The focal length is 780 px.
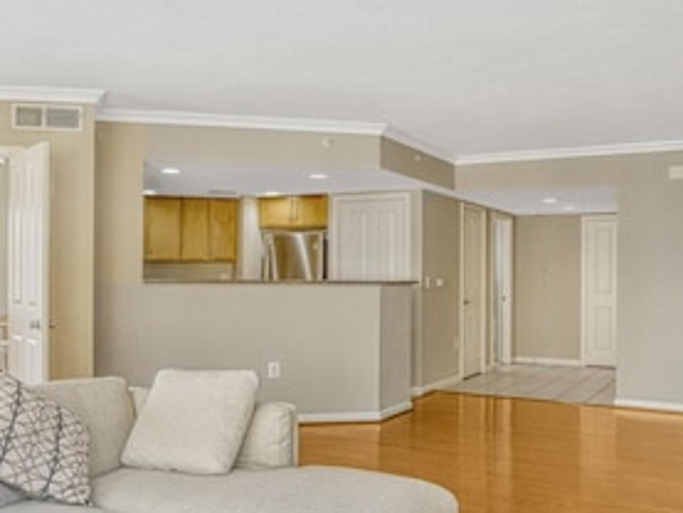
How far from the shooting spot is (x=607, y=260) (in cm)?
1012

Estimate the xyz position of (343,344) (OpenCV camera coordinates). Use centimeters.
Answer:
(-1, 70, 621)

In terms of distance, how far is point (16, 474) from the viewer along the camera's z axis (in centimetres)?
241

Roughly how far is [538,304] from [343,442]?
18.7ft

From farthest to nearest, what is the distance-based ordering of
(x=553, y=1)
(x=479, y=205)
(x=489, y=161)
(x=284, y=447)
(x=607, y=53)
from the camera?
(x=479, y=205)
(x=489, y=161)
(x=607, y=53)
(x=553, y=1)
(x=284, y=447)

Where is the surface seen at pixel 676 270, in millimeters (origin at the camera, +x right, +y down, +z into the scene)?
(2809, 137, 7151)

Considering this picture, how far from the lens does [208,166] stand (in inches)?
246

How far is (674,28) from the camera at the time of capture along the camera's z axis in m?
4.05

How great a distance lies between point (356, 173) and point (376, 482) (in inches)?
163

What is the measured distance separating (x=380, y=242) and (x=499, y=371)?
2.79 metres

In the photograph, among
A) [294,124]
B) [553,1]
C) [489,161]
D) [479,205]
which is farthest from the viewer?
[479,205]

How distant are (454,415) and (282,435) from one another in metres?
3.87

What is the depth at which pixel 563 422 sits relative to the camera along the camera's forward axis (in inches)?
254

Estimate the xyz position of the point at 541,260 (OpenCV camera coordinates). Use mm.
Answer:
(2508, 72, 10565)

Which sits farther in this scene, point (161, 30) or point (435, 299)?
point (435, 299)

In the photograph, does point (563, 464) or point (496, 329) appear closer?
point (563, 464)

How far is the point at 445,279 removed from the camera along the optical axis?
8167 mm

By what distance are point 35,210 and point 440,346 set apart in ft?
15.2

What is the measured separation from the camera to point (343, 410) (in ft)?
20.4

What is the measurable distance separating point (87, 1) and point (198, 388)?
1.78 metres

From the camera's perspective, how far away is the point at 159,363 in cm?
569

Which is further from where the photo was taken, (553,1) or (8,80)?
(8,80)

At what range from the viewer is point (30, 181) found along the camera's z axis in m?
4.65
